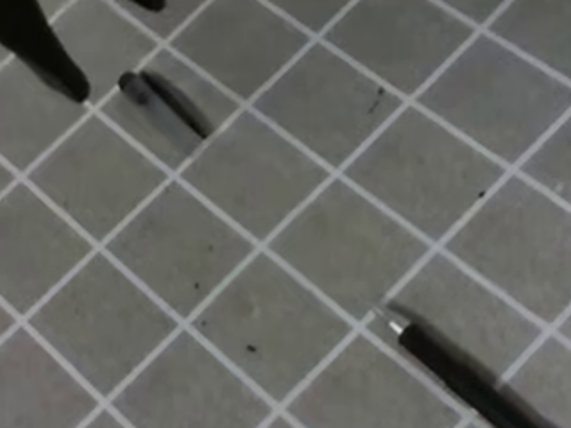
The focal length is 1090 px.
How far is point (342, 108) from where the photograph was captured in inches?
16.25

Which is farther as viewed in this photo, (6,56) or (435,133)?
(6,56)

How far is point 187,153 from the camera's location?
0.414m

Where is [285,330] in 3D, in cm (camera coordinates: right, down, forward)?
(0.0, 4.0, 37.3)

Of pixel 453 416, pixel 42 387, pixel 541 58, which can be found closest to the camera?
pixel 453 416

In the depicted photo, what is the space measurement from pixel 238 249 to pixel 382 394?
0.076 metres

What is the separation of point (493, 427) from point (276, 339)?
78 mm

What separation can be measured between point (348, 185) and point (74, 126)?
0.113 m

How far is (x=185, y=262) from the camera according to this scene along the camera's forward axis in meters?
0.392

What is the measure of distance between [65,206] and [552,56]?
187mm

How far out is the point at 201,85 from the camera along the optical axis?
0.430 metres

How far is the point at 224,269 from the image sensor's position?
388 mm

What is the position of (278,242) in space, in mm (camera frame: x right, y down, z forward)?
(-3, 10, 390)

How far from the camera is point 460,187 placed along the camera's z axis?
0.387 m

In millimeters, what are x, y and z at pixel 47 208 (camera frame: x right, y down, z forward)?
(-90, -2, 412)

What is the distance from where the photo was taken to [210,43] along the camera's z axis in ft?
1.438

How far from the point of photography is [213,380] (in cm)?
36.8

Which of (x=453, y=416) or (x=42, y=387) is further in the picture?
(x=42, y=387)

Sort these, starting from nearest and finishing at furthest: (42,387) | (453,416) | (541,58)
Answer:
(453,416)
(42,387)
(541,58)

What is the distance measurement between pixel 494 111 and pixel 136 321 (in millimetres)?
148

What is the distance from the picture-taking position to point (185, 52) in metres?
0.438

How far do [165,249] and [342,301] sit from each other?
0.227 feet

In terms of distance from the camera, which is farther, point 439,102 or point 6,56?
point 6,56
